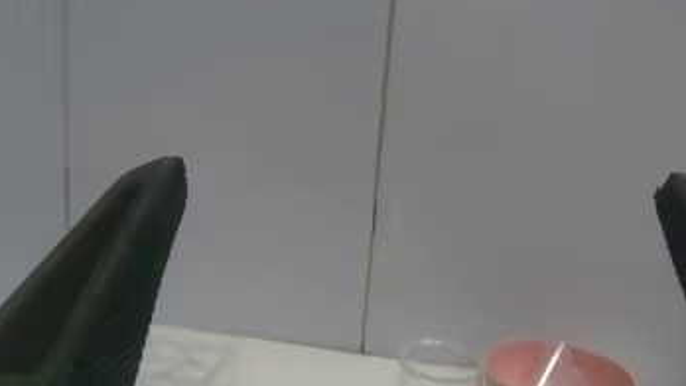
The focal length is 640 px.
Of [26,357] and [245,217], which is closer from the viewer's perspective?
[26,357]

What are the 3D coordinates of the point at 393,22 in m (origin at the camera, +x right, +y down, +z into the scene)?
(0.057, -0.189, 0.717)

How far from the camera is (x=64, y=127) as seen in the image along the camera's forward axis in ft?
2.66

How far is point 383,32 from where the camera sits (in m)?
0.72

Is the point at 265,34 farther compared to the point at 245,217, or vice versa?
the point at 245,217

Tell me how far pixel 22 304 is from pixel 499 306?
719mm

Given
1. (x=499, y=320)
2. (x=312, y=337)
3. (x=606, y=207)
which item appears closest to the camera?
(x=606, y=207)

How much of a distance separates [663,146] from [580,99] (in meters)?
0.10

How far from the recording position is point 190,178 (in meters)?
0.80

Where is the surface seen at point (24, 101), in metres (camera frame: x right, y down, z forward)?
(-0.395, -0.114, 0.813)

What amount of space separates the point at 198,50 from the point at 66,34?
0.17m

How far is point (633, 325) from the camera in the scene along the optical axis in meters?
0.73

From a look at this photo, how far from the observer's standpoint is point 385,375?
0.74 meters

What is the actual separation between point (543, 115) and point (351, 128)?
8.50 inches

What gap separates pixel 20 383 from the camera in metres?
0.07

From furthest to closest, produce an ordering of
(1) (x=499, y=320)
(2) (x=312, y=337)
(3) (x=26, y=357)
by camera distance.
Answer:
(2) (x=312, y=337), (1) (x=499, y=320), (3) (x=26, y=357)

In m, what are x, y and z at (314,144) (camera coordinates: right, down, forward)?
(-0.033, -0.056, 0.759)

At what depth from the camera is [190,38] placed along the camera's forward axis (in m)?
0.76

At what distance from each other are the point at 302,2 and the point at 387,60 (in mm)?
115

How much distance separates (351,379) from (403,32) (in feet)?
1.30

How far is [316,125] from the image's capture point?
2.474 ft

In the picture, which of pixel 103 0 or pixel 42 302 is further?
pixel 103 0

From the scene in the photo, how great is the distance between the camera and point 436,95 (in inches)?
28.46
